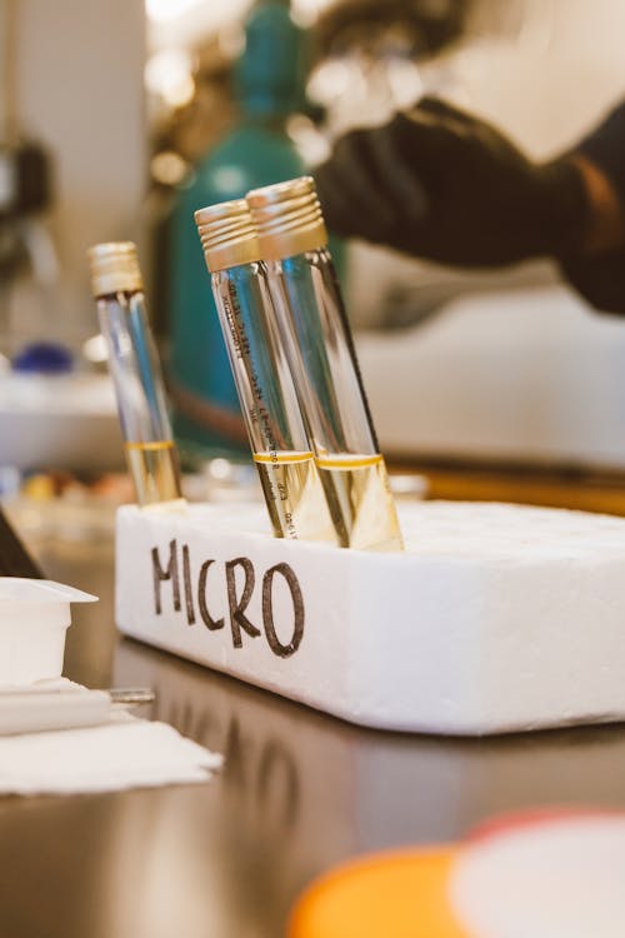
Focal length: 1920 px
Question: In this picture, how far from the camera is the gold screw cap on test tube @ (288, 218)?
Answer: It's roughly 44.7 cm from the lens.

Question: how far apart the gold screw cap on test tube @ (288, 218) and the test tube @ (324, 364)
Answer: Approximately 3.6 cm.

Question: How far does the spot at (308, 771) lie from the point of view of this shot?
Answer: Depth: 42.4 cm.

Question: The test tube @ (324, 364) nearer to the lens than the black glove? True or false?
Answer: True

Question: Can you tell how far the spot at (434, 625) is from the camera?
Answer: The spot at (434, 625) sits about 45.1 cm away.

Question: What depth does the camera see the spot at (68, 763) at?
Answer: Roughly 41.0 cm.

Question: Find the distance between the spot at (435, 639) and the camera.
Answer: I'd estimate 45.1 cm.

